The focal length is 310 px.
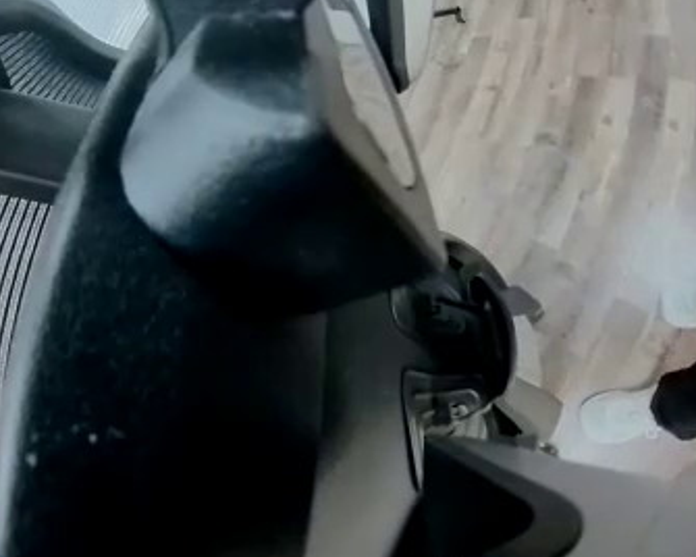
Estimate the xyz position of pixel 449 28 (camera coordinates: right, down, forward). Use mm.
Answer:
(535, -1132, 1277)

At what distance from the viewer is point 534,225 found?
0.93 meters

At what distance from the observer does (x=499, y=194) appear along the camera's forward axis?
102.0 cm

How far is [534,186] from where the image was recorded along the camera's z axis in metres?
0.95

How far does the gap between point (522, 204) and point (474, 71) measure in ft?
2.03

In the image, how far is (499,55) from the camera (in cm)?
110.0

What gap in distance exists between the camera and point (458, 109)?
1182 millimetres

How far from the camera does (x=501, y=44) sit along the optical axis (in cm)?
109.9

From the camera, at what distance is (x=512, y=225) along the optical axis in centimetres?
97.6

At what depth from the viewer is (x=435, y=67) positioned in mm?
1294

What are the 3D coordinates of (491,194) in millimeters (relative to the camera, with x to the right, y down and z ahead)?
(477, -271, 1037)

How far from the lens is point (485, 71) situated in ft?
3.71

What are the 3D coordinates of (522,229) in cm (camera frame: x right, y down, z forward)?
(53.3, -14.6, 95.2)
